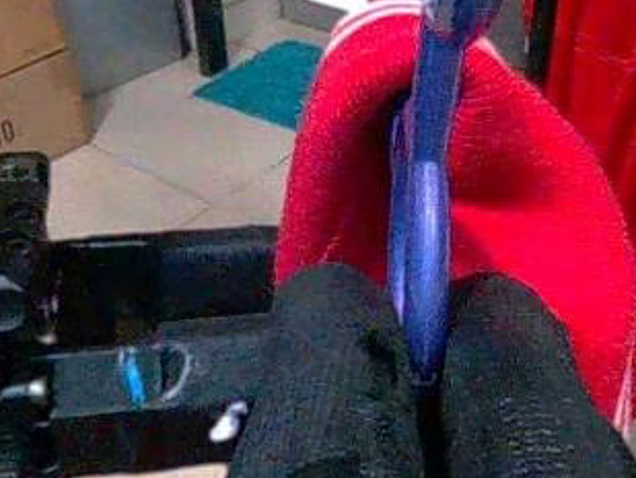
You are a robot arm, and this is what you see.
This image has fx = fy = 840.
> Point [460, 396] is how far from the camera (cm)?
7.4 cm.
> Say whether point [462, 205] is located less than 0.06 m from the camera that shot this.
no
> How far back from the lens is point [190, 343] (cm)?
Maybe 13.1 cm.
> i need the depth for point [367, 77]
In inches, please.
It's 4.0 in away.
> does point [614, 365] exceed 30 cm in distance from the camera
no
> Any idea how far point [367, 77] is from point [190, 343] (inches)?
Looks like 2.1 in.
